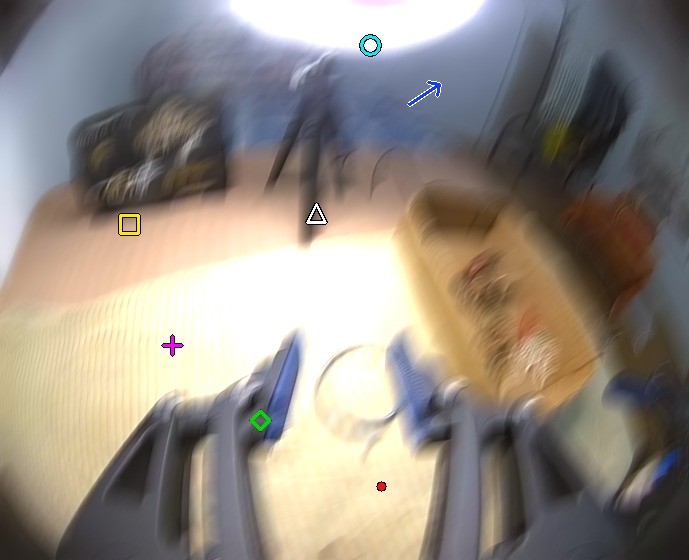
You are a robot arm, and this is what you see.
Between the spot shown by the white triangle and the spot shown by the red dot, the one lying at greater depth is the spot shown by the white triangle.
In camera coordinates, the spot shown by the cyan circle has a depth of 19 cm.
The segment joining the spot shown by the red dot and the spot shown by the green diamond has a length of 15 cm.
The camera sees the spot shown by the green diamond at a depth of 7 cm.
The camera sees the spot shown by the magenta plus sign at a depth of 19 cm.
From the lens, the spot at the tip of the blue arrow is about 139 cm away.
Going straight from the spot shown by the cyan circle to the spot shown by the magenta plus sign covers 33 cm.
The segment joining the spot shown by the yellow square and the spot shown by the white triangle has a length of 26 cm.
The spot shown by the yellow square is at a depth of 27 cm.
